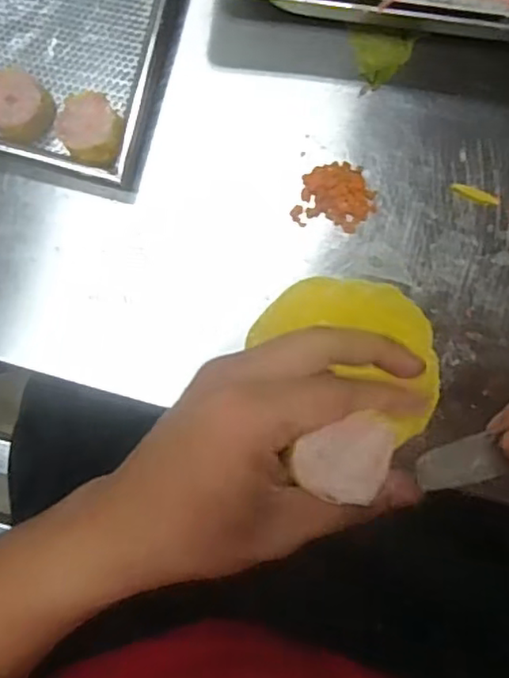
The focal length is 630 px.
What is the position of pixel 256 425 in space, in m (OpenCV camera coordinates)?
(0.000, 0.032, 0.247)

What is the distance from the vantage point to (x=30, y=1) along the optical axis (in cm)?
37.5

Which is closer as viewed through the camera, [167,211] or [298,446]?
[298,446]

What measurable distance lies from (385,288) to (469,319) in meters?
0.052

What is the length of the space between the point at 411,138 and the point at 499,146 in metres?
0.052

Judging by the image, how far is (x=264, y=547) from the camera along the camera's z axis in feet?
0.852

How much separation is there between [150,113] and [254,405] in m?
0.224

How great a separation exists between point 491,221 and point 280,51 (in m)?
0.176

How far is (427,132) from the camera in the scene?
1.246 feet

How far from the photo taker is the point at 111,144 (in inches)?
13.98

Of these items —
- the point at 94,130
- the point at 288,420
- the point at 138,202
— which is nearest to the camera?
the point at 288,420

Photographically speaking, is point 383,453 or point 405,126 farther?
point 405,126

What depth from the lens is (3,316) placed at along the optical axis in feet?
1.243

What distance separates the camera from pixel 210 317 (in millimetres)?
395

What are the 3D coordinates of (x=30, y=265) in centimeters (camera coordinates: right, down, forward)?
(-14.0, -4.6, 38.0)

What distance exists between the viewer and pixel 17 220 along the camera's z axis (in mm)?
379

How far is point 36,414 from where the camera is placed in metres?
0.490

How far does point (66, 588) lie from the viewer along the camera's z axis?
27.6 cm

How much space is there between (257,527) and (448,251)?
0.212 m

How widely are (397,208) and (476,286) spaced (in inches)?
2.57

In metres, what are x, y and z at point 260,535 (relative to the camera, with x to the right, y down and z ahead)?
(0.002, 0.075, 0.259)

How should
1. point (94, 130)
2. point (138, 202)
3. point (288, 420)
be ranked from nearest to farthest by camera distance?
point (288, 420) < point (94, 130) < point (138, 202)

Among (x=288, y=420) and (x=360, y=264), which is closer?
(x=288, y=420)
